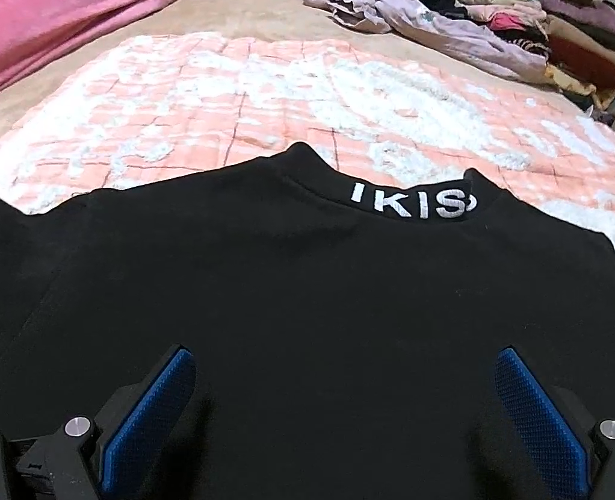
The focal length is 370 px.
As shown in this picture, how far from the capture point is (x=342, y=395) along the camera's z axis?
0.430 ft

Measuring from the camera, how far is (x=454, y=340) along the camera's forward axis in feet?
0.509

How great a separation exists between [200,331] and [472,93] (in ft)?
1.717

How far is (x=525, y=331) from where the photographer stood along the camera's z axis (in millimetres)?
162

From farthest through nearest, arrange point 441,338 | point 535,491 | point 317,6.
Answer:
point 317,6
point 441,338
point 535,491

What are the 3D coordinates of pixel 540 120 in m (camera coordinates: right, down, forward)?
(0.359, -0.204, 0.472)

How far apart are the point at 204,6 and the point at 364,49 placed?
18.73 inches

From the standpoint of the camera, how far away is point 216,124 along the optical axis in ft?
0.912

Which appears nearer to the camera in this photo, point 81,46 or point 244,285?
point 244,285

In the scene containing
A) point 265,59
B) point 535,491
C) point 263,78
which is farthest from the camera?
point 265,59

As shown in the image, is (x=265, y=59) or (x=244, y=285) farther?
(x=265, y=59)

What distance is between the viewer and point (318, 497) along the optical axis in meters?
0.102

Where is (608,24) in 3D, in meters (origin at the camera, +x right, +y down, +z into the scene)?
(1.431, -1.118, 1.094)

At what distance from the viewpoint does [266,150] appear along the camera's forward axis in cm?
25.6

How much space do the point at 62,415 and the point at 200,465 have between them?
5.3cm

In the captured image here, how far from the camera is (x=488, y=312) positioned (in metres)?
0.168

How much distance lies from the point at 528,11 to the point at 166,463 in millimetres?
1845

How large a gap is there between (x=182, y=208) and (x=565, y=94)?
177.0 centimetres

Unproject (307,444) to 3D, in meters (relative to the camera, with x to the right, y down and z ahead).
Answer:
(-0.001, 0.067, 0.116)

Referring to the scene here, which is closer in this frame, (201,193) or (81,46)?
(201,193)

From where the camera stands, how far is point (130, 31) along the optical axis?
1.766ft

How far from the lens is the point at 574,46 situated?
46.09 inches

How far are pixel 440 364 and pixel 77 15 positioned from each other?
69.6 cm
